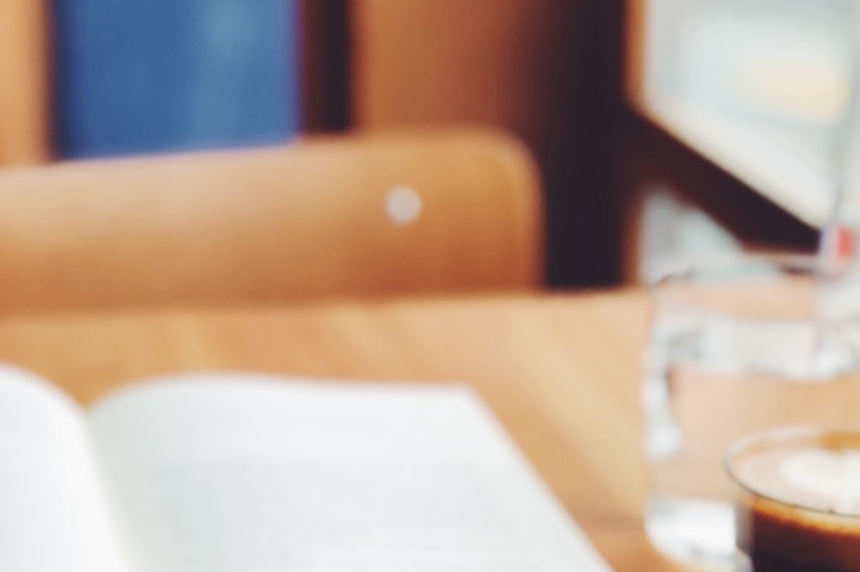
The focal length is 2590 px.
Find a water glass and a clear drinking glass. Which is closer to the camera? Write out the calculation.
Water glass: pixel (750, 375), depth ≈ 78.0 cm
Clear drinking glass: pixel (854, 561), depth ≈ 65.9 cm
Comparison: 65.9 < 78.0
Closer to the camera: clear drinking glass
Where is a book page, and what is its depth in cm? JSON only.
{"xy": [338, 516], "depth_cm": 78.3}
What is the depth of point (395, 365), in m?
0.988
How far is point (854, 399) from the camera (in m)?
0.788
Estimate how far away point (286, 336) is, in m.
1.023
